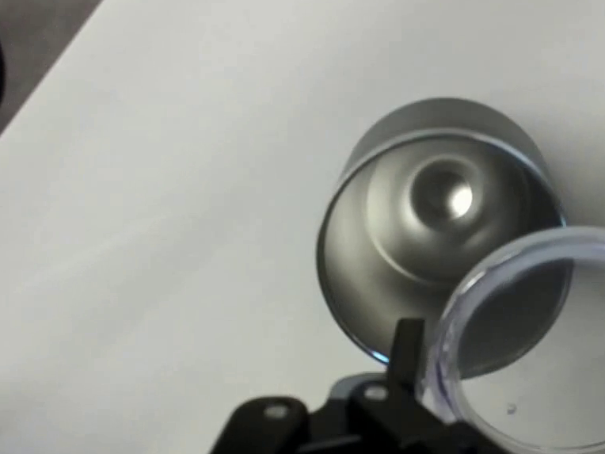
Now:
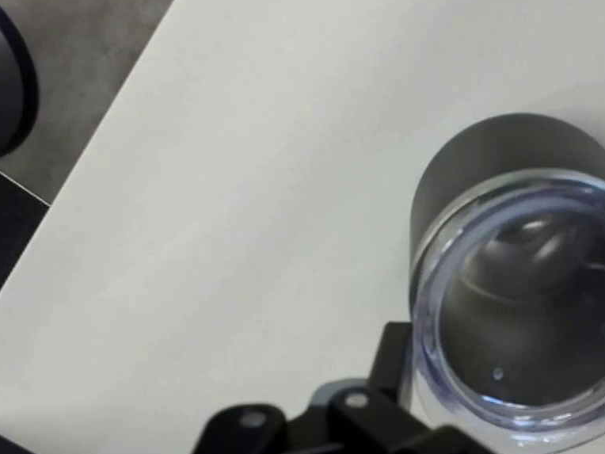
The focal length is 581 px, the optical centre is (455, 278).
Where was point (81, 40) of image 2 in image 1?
[55, 35]
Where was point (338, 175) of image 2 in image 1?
[278, 158]
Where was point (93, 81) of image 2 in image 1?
hidden
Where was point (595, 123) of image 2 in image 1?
[531, 128]
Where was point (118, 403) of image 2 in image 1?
[30, 378]
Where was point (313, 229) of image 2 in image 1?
[249, 210]
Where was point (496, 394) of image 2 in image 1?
hidden
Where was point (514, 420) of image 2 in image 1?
hidden
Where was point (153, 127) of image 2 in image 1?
[93, 93]
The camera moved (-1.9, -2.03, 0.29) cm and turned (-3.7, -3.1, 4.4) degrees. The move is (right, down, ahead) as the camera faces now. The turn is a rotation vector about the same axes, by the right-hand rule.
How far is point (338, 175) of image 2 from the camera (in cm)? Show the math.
In image 1: (278, 158)
Lens distortion: small
Corrected for the turn = (278, 158) rotated by (3.7, 3.1, -4.4) degrees = (299, 133)
Parallax in y = 133 - 175 = -42 px
Pixels from centre = 133 - 278 = -145 px
Depth = (focal length * move down - pixels from centre * move ahead) / parallax = (581 * (-2.03) - (-145) * 0.29) / (-42) = (-1179.43 - (-42.05)) / (-42) = -1137.38 / (-42) = 27.1 cm
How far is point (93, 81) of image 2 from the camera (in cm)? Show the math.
In image 1: hidden, so can't triangulate
Estimated depth ~ 113.6 cm
